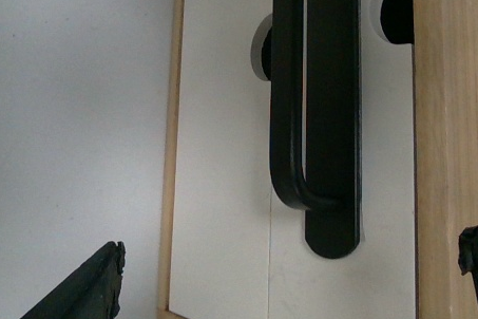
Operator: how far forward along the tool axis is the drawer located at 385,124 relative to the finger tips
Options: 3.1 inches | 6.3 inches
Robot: 3.1 inches
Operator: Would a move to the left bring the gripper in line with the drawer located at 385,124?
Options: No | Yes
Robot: No
